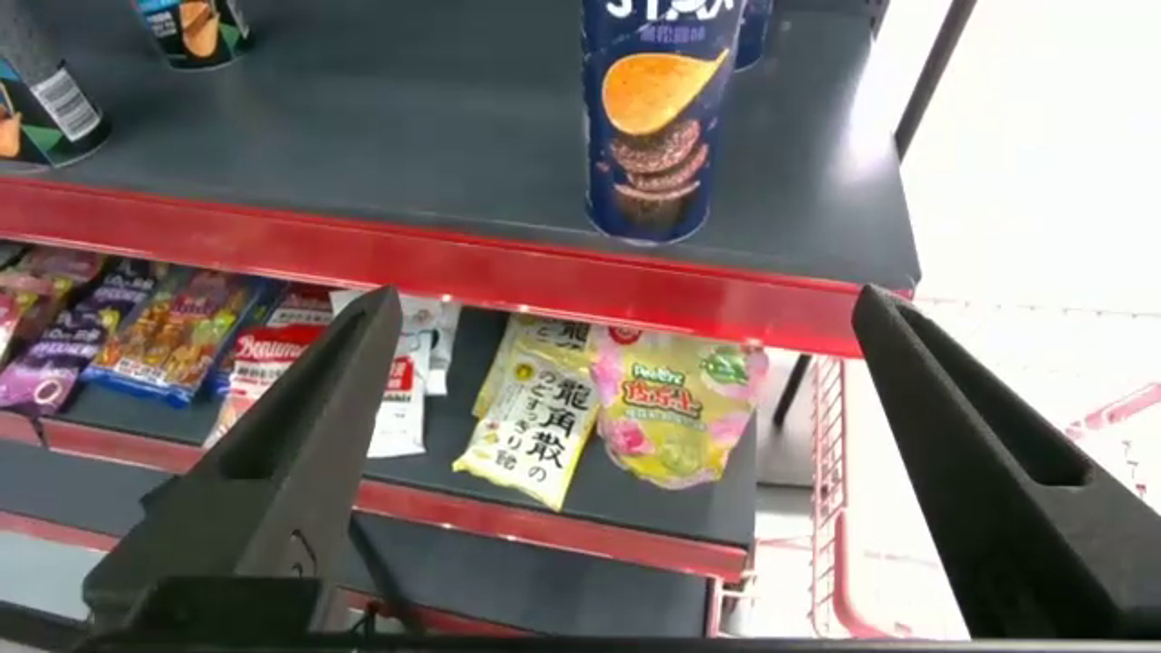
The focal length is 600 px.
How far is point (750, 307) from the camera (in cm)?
29.7
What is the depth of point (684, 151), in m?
0.250
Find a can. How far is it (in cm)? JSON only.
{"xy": [659, 44], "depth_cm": 21.3}
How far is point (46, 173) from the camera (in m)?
0.358
